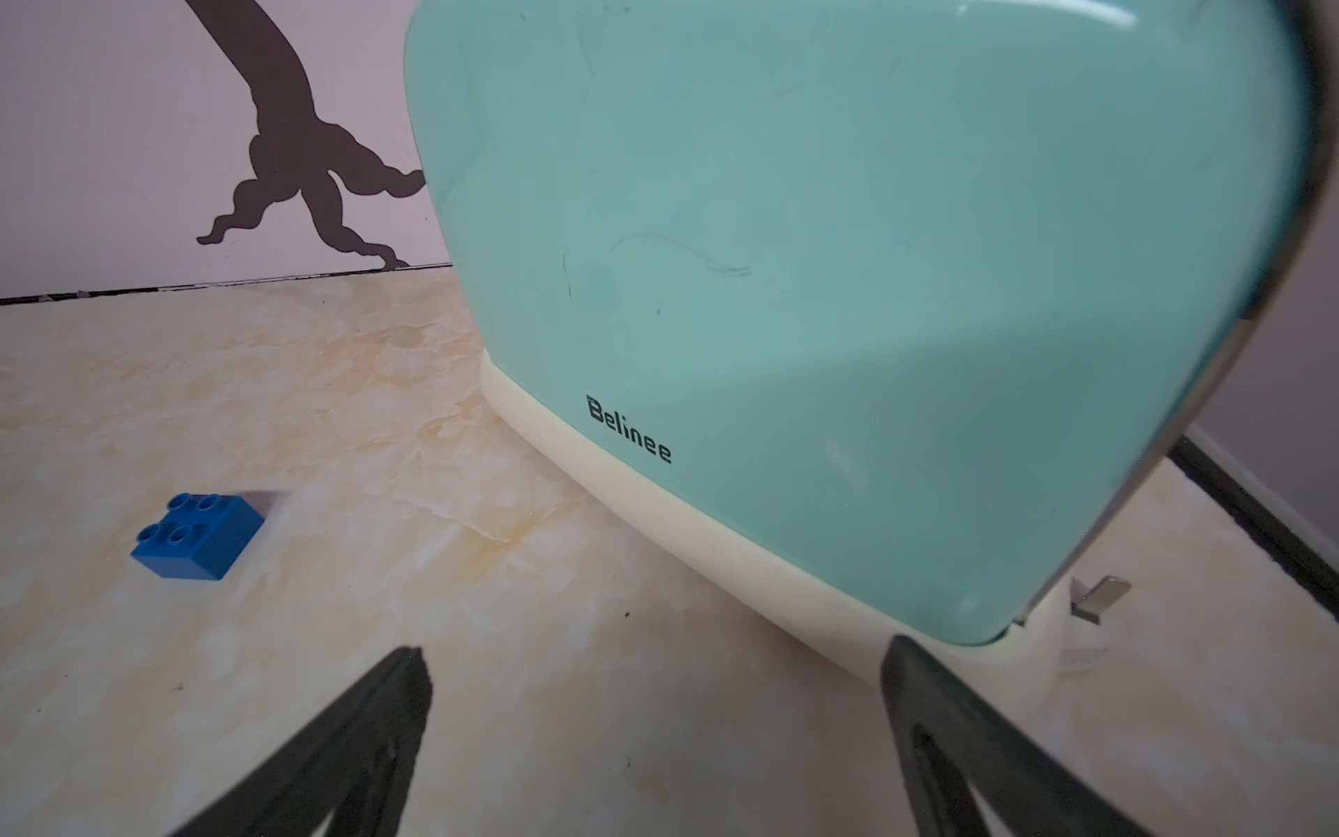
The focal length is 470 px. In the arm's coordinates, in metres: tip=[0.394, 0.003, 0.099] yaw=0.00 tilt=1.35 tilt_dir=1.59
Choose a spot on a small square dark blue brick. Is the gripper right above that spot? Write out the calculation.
Small square dark blue brick: pixel (201, 536)
Spot straight below the gripper: (678, 802)
Offset right in the image ≈ -0.216 m
Offset up in the image ≈ 0.088 m
Image right, in the arm's axes = (cos(yaw), sin(yaw)) = (cos(0.00), sin(0.00)) = (1.000, 0.000)
Image up, in the arm's axes = (-sin(yaw), cos(yaw)) = (0.000, 1.000)
Move = offset right × image right + offset up × image up = -0.216 × (1.000, 0.000) + 0.088 × (0.000, 1.000) = (-0.216, 0.088) m
Goal = tip + move = (0.394, 0.003) + (-0.216, 0.088) = (0.178, 0.091) m
Distance to move = √((-0.216)² + 0.088²) = 0.233 m
Lined up (within 0.02 m)? 0.233 ≥ 0.02, so no
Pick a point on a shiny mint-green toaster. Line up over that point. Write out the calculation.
Shiny mint-green toaster: pixel (870, 255)
Spot straight below the gripper: (678, 802)
Offset right in the image ≈ 0.044 m
Offset up in the image ≈ 0.041 m
Image right, in the arm's axes = (cos(yaw), sin(yaw)) = (cos(0.00), sin(0.00)) = (1.000, 0.000)
Image up, in the arm's axes = (-sin(yaw), cos(yaw)) = (0.000, 1.000)
Move = offset right × image right + offset up × image up = 0.044 × (1.000, 0.000) + 0.041 × (0.000, 1.000) = (0.044, 0.041) m
Goal = tip + move = (0.394, 0.003) + (0.044, 0.041) = (0.438, 0.044) m
Distance to move = √(0.044² + 0.041²) = 0.060 m
Already lined up (within 0.02 m)? 0.060 ≥ 0.02, so no
